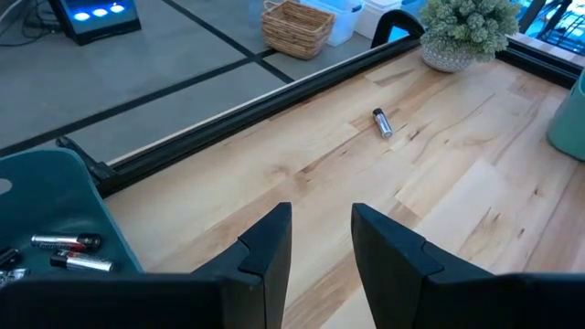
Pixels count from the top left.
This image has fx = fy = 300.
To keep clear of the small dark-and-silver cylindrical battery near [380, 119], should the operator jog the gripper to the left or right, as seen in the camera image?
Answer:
left
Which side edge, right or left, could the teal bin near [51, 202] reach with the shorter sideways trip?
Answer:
left
